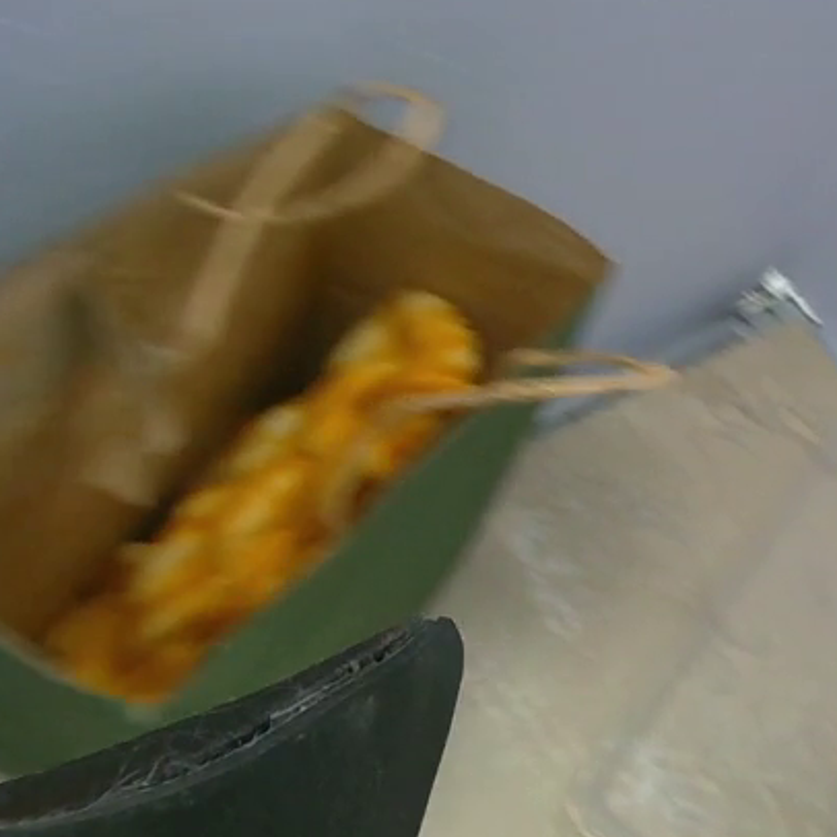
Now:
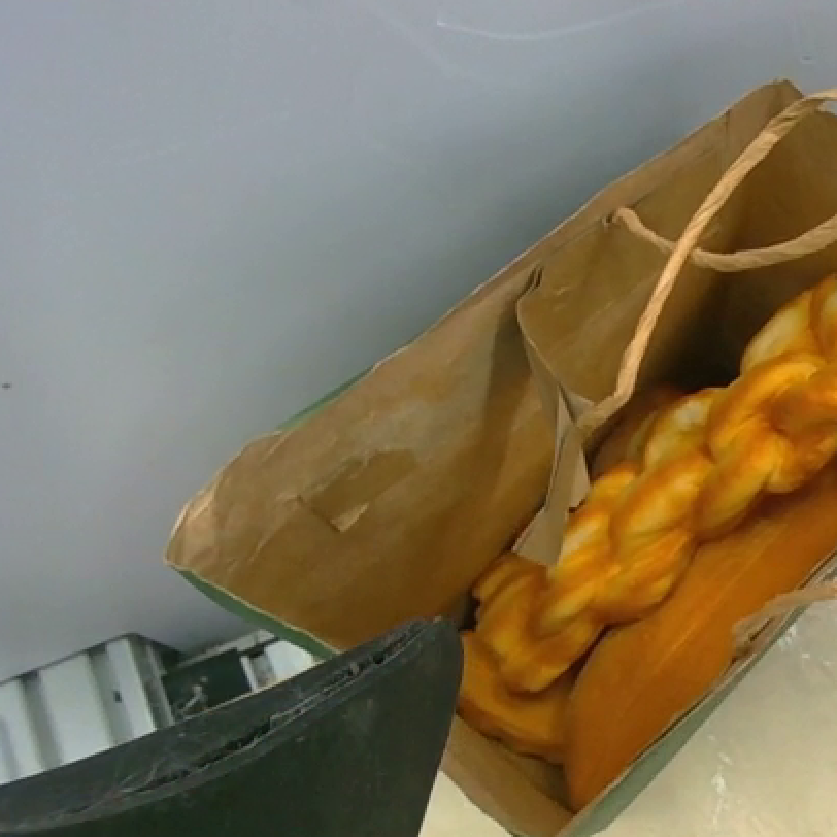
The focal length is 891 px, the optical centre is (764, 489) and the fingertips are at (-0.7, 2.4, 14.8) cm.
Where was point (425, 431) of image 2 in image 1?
out of view
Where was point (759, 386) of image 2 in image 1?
[349, 385]
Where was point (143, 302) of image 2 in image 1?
out of view
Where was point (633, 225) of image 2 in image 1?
[200, 205]
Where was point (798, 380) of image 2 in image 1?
[385, 374]
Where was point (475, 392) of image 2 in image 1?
[36, 368]
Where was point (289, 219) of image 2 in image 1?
out of view
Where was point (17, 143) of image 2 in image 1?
out of view
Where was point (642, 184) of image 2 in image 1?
[205, 178]
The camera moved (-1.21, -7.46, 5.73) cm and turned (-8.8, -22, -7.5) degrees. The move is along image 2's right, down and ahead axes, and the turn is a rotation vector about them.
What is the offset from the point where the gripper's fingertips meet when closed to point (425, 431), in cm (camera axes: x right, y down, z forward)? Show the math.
Match in image 1: out of view, so can't triangulate
Depth by eye ≈ 25.1 cm
Right of the camera = (x - centre x) * depth / focal length = (425 - 764) * 25.1 / 891 = -9.5 cm
Down from the camera = (y - centre y) * depth / focal length = (431 - 489) * 25.1 / 891 = -1.6 cm
From the fingertips = (right, down, depth) - fingertips = (-9.5, -1.6, 25.1) - (-0.7, 2.4, 14.8) = (-8.8, -4.0, 10.3) cm
Between the fingers? no
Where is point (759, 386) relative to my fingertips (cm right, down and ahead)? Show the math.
Match in image 1: (349, 385)
Lens distortion: small
Corrected for the turn = (349, 385) rotated by (8.8, 22, 7.5) degrees = (735, 229)
Shift in y = 229 - 386 = -157 px
Pixels from centre = 229 - 489 = -260 px
Depth = (focal length * move down - pixels from centre * move ahead) / shift = (891 * (-7.46) - (-260) * 5.73) / (-157) = (-6646.86 - (-1489.8)) / (-157) = -5157.06 / (-157) = 32.8 cm
Right of the camera = (x - centre x) * depth / focal length = (759 - 764) * 32.8 / 891 = -0.2 cm
Down from the camera = (y - centre y) * depth / focal length = (386 - 489) * 32.8 / 891 = -3.8 cm
From the fingertips = (right, down, depth) - fingertips = (-0.2, -3.8, 32.8) - (-0.7, 2.4, 14.8) = (0.5, -6.2, 18.0) cm
Between the fingers? no
